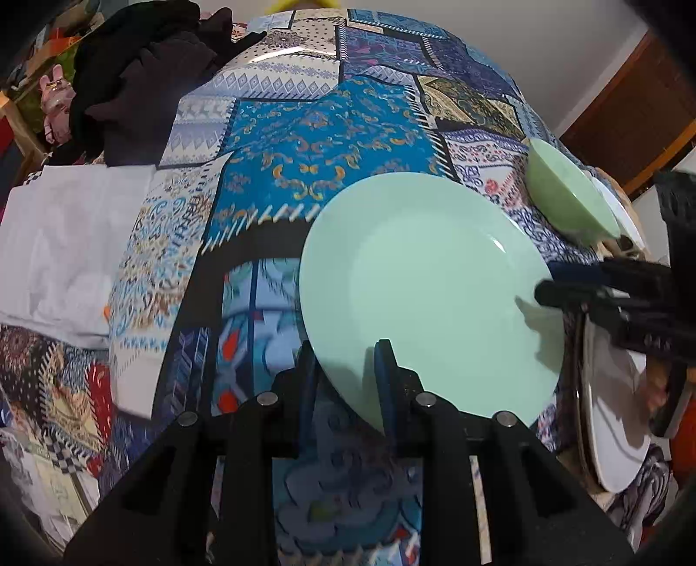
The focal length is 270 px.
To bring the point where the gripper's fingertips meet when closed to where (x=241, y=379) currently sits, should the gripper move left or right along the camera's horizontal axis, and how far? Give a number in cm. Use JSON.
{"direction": "left", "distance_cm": 5.4}

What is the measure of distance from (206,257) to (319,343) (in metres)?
0.120

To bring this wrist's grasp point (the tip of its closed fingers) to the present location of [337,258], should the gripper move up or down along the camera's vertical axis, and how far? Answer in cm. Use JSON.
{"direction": "up", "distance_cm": 4.7}

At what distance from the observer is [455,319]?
143 millimetres

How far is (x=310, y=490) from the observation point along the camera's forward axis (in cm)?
9.5

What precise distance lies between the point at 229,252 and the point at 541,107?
2.407 m

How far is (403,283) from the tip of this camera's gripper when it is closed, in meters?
0.048

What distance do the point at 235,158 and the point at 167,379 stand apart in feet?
0.677

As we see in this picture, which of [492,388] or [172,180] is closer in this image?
[492,388]

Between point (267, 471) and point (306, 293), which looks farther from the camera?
point (306, 293)

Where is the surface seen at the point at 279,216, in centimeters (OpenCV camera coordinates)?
(-4.3, -4.1, 16.1)

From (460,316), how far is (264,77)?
15.51 inches

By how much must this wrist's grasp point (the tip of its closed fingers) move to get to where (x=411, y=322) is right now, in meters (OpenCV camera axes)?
(0.033, -0.013, 0.006)

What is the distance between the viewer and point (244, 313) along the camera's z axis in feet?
0.449

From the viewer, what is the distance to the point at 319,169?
0.608ft

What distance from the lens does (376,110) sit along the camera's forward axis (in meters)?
0.258

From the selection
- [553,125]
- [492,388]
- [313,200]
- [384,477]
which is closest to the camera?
[384,477]

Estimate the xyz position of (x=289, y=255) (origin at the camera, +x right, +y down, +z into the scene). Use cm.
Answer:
(-3.3, -1.5, 14.9)

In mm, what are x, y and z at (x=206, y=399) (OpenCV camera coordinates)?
(-77, 63, 119)

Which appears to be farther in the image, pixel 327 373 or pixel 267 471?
pixel 327 373

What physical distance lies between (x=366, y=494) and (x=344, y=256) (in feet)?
0.400

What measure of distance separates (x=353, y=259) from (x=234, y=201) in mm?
114

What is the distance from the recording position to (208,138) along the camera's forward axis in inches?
10.58

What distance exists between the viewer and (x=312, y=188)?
17.5cm

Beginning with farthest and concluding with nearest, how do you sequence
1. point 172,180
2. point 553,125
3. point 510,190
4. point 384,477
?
point 553,125
point 172,180
point 510,190
point 384,477

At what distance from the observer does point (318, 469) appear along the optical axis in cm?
10.0

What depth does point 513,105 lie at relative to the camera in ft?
1.224
